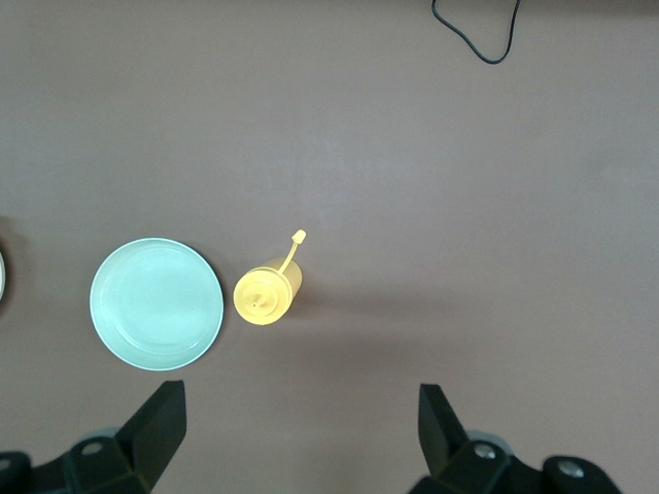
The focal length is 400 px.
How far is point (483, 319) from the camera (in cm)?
60.3
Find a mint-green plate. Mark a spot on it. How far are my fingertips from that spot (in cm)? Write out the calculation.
Where the fingertips would meet: pixel (305, 393), depth ≈ 16.4 cm
Mint-green plate: pixel (157, 304), depth ≈ 60.1 cm
Forward = object depth - fingertip depth = 60.1 - 16.4 = 43.7 cm
Right of the fingertips ≈ -25.4 cm
Down from the fingertips ≈ 2.4 cm
Distance = sqrt(forward^2 + right^2 + down^2) = sqrt(43.7^2 + (-25.4)^2 + 2.4^2) = 50.6 cm
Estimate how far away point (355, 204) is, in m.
0.59
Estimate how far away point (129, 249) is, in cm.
58.2
